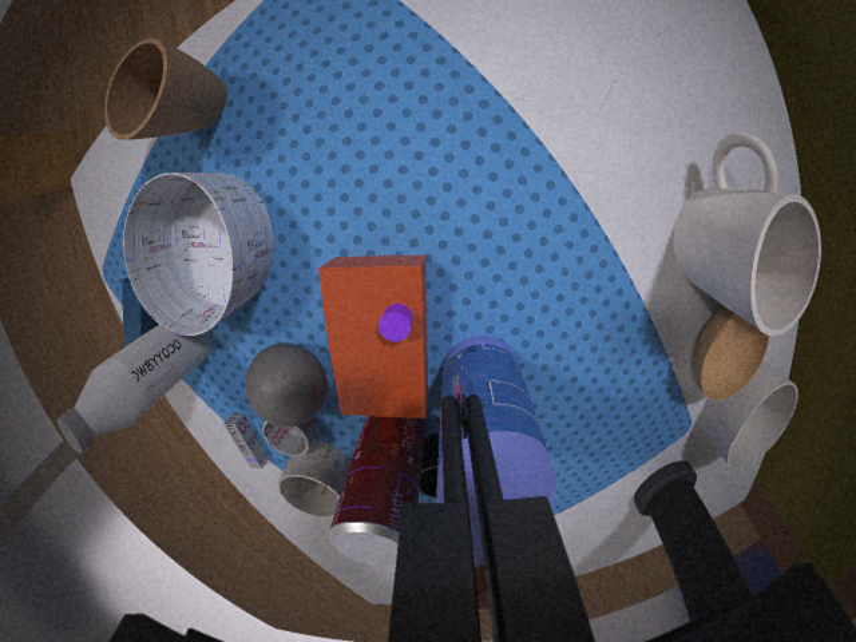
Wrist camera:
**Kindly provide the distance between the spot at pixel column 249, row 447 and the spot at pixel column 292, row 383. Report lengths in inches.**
6.1

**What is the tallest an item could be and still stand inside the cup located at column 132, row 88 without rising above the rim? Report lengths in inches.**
3.0

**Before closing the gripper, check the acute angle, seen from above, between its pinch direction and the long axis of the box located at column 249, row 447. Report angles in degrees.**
79

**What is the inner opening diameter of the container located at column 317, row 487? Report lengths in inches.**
2.5

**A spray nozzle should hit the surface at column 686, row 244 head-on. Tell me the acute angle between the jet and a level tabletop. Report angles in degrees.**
5

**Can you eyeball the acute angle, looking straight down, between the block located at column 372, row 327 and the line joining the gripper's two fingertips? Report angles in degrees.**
90

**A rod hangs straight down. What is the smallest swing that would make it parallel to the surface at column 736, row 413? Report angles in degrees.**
1

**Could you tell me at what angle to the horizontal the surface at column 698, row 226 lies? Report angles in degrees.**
85

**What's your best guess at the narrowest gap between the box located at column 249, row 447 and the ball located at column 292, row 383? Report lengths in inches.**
2.9

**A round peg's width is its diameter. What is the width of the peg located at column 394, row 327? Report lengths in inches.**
0.8

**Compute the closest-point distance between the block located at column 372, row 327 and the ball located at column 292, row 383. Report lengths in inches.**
0.4

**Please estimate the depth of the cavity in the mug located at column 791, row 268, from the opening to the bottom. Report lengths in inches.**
3.6

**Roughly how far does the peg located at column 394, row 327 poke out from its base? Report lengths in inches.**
0.6

